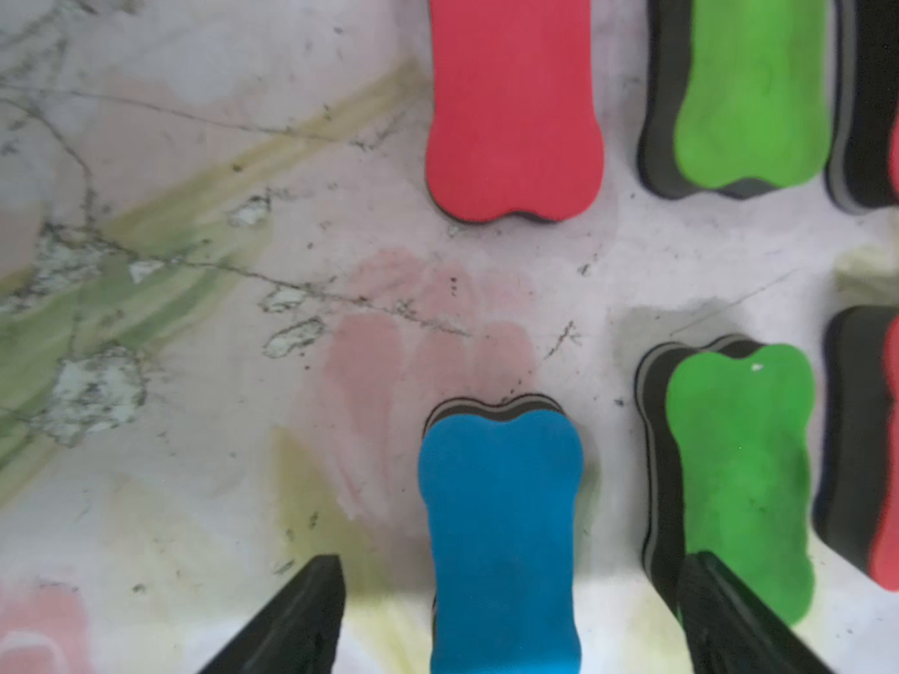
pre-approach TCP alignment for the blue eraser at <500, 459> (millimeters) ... left 3, up 18
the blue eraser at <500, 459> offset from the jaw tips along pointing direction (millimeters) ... 15
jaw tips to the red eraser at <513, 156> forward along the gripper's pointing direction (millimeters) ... 35
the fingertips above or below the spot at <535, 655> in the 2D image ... above
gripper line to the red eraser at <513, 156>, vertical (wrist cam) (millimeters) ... up 77
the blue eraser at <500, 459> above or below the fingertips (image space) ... above
